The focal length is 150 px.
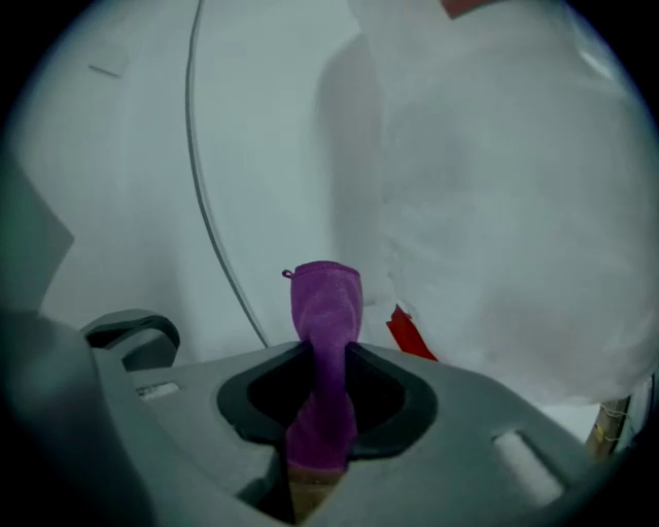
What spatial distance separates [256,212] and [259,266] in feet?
0.25

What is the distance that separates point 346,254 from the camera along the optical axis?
21.8 centimetres

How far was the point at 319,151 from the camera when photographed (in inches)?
6.62

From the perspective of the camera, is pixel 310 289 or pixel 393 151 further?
pixel 393 151

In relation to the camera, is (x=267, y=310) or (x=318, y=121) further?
(x=267, y=310)

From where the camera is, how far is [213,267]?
0.20m

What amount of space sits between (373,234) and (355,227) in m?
0.03

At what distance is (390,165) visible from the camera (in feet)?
0.57

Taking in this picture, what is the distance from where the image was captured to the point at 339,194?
189 mm

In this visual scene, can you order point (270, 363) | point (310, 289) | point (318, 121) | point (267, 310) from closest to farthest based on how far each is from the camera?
point (270, 363) < point (310, 289) < point (318, 121) < point (267, 310)

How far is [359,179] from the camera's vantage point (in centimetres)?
18.2

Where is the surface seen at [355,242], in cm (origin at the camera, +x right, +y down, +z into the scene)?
(3.5, -2.9, 21.2)

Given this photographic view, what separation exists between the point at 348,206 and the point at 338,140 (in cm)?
8.5

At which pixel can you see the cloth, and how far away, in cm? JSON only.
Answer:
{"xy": [327, 304], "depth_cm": 10.6}

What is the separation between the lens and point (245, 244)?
7.94 inches

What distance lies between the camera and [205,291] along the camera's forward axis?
0.21 meters

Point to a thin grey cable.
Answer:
(189,124)

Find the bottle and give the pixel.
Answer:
[505,207]

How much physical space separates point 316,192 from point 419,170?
0.14 meters

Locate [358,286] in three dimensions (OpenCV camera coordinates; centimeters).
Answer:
(2.3, 1.8, 12.2)
